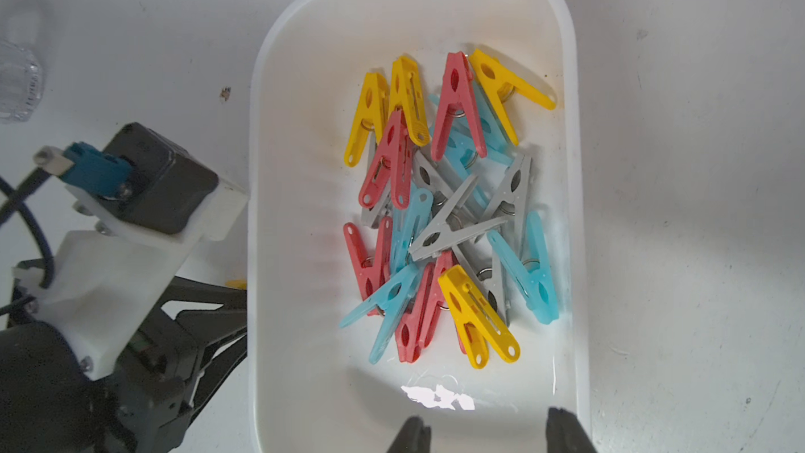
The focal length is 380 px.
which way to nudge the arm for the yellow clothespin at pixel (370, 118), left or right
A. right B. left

B

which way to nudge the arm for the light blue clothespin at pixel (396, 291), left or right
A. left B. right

A

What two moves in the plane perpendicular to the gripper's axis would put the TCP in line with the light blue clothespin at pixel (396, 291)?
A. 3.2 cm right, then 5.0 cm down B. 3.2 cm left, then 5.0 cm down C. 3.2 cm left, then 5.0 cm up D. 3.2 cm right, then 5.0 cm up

B

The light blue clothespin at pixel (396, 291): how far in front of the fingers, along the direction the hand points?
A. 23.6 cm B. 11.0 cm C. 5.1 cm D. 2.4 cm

B

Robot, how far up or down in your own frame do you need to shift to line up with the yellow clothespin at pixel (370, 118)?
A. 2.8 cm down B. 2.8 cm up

B

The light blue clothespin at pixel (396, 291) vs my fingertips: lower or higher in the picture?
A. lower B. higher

B

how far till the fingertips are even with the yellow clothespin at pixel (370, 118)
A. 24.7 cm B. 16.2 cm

B

